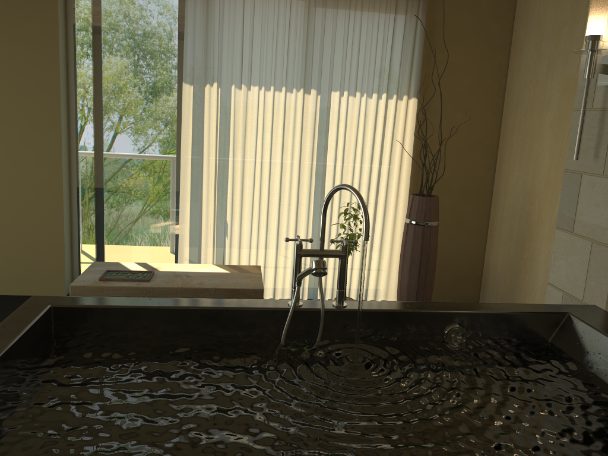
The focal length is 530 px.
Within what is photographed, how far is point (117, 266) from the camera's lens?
11.3 ft

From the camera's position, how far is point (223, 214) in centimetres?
397

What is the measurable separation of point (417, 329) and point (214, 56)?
103 inches

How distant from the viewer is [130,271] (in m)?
3.32

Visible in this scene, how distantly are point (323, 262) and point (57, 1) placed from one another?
306cm

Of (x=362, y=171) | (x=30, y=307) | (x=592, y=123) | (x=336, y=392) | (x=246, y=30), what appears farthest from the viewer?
(x=362, y=171)

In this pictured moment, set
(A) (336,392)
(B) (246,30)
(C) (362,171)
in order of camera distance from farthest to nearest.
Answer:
(C) (362,171) > (B) (246,30) > (A) (336,392)

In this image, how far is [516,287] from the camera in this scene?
3.80 metres

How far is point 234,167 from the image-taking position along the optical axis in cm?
390

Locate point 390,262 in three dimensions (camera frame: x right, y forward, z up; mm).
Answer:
(689, 4196, -341)

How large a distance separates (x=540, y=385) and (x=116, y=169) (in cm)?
333

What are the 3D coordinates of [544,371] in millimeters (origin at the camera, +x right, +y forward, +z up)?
(798, 1745, -502)

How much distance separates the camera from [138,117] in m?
3.96

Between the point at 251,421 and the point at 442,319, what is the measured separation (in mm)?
885

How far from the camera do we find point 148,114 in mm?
3965

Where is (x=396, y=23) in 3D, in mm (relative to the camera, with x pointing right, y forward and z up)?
(672, 3835, 1431)

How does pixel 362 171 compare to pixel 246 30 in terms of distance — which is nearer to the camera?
pixel 246 30

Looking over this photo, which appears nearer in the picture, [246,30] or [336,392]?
[336,392]

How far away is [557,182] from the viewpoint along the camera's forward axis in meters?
3.36

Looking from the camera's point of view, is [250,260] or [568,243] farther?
[250,260]

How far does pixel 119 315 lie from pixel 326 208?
80 cm

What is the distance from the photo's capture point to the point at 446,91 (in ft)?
13.2

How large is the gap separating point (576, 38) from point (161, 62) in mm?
2810
